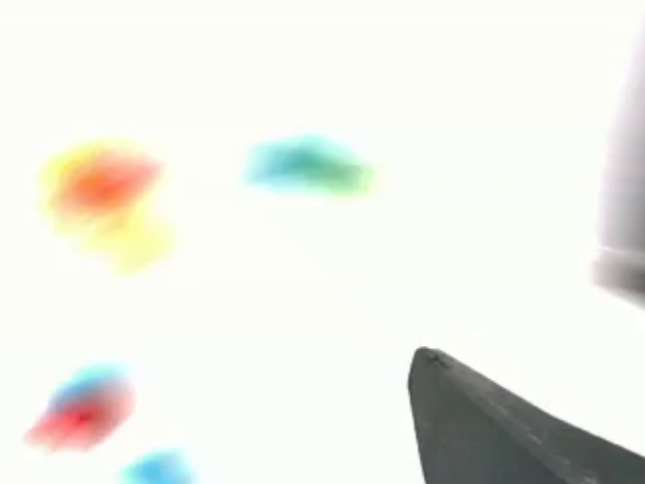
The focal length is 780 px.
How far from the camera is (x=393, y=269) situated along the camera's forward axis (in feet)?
1.33

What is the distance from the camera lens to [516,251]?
0.37 m

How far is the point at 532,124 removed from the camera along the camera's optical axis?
381mm

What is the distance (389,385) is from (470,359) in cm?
4.4

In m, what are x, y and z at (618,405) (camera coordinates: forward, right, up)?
(0.342, 0.122, -0.068)

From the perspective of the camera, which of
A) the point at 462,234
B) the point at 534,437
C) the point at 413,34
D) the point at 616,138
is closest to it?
the point at 534,437

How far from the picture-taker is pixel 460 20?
40.8 cm

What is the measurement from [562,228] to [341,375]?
130 mm

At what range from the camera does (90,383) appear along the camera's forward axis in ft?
1.63

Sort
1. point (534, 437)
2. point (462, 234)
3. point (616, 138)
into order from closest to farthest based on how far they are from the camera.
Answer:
point (534, 437)
point (616, 138)
point (462, 234)

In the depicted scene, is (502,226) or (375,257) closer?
(502,226)

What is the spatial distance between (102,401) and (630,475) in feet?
1.46

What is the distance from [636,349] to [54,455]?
364 millimetres

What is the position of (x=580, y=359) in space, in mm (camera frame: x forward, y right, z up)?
(353, 110, -51)

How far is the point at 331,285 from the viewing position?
42.1cm

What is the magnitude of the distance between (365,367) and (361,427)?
0.03m

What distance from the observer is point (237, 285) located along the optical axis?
0.45m

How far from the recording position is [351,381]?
1.332 ft

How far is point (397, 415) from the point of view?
1.279ft

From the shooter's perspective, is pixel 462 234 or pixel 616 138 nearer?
pixel 616 138

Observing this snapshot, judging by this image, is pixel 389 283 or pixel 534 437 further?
pixel 389 283

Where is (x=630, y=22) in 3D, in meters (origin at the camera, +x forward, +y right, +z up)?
(0.367, 0.134, 0.097)
